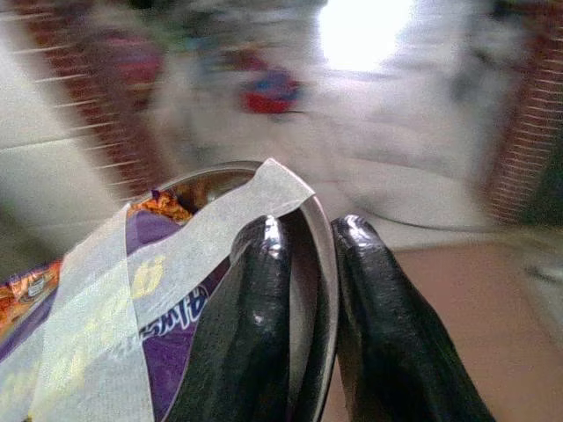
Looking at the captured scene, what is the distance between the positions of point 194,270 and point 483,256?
95.2cm

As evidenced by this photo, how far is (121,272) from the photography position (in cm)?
13.6

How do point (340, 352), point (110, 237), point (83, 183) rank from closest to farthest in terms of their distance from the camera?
point (340, 352) < point (110, 237) < point (83, 183)

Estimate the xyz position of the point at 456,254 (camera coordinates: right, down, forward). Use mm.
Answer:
(450, 119, 913)

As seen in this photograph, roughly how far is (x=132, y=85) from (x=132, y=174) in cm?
23.1

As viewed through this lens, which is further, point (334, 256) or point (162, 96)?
point (162, 96)

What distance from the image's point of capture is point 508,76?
813mm

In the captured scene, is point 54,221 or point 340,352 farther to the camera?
point 54,221

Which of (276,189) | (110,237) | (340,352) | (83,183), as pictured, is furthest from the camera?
(83,183)

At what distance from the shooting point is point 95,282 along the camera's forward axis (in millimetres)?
140

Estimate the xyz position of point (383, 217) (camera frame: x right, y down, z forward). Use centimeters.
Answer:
(29.6, 2.7, 103.6)

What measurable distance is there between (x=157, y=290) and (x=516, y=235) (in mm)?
1029

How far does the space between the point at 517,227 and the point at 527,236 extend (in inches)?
1.40

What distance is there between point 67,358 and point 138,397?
0.040m

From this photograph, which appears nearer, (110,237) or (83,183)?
(110,237)

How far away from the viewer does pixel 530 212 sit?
0.917m

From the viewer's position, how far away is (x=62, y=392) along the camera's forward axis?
10.9cm

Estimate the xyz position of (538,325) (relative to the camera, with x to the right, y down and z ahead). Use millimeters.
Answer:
(564, 258, 779)

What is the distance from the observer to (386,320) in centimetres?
6.1

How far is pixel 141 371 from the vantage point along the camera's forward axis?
100 millimetres

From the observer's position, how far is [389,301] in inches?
2.50

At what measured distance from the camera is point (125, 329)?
11.3cm

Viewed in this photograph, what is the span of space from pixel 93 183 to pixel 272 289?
35.28 inches
